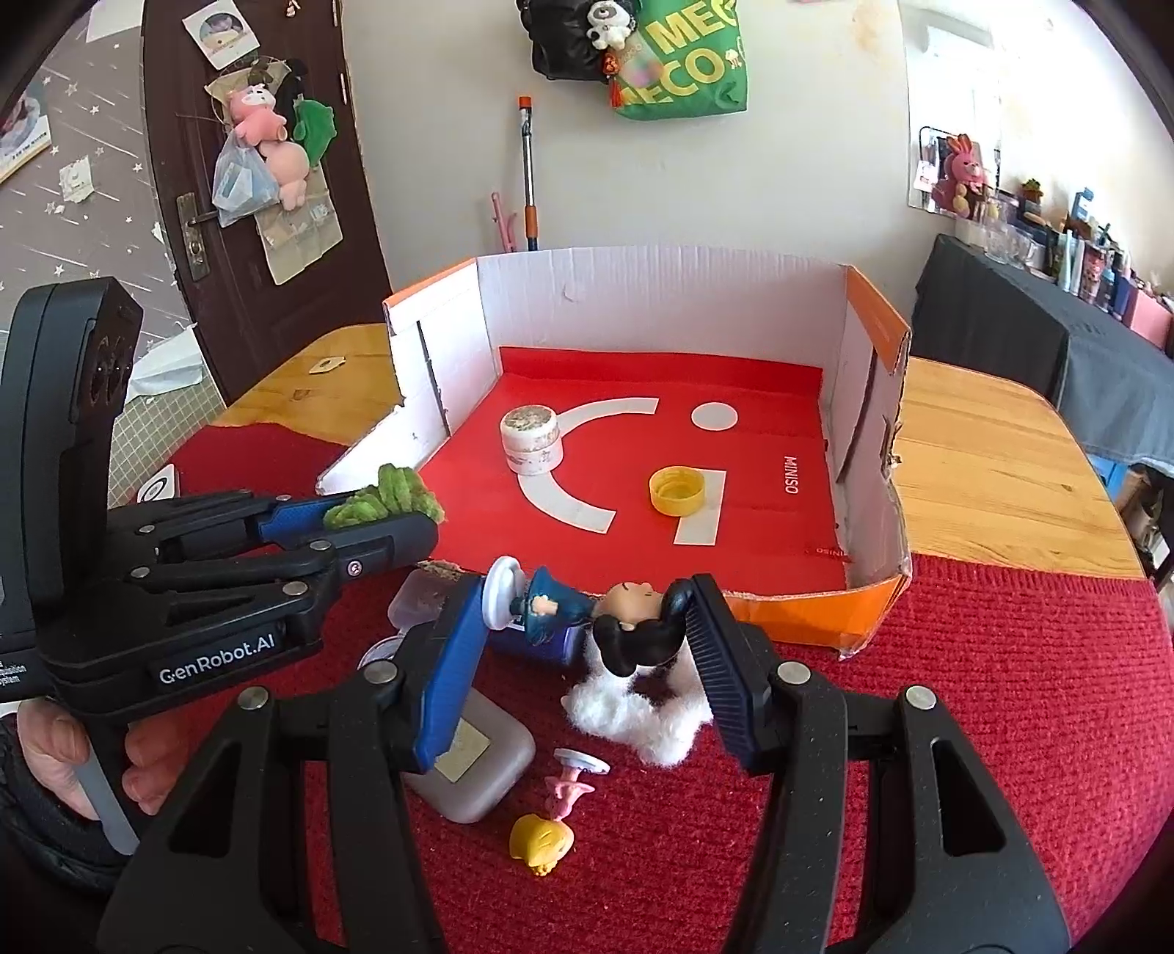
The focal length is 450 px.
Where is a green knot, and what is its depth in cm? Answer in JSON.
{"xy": [382, 500], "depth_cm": 16.0}
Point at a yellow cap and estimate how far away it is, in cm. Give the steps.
Position in the image: (677, 490)
Edge pixels: (649, 492), (705, 492)
Apparent span = 705 - 649 = 56 px
Real span ≈ 3.1 cm
Depth = focal length × real span / apparent span = 450 × 3.1 / 56 = 24.9 cm
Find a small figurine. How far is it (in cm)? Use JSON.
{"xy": [566, 606], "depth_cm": 11.0}
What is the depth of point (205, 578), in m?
0.087
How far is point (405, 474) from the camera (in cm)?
16.9
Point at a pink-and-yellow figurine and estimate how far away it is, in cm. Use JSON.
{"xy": [551, 815], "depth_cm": 12.2}
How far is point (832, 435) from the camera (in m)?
0.270
